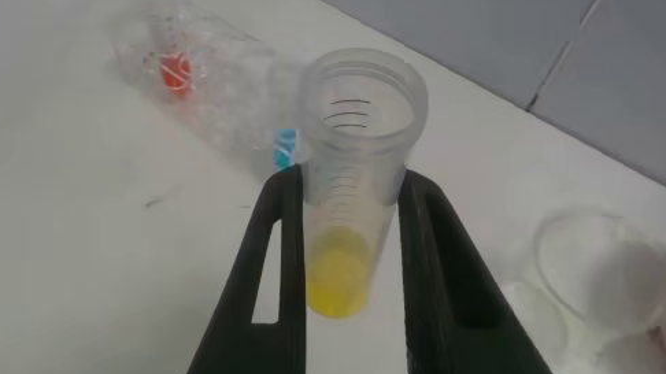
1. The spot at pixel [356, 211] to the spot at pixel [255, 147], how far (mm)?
Approximately 321 millimetres.
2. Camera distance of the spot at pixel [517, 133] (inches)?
Approximately 18 inches.
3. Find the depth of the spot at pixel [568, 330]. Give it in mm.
Approximately 346 millimetres.
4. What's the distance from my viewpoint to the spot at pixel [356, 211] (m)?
Approximately 0.12 metres.
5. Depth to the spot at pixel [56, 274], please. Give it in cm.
Approximately 34 centimetres.
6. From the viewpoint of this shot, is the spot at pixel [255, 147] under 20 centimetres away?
No.
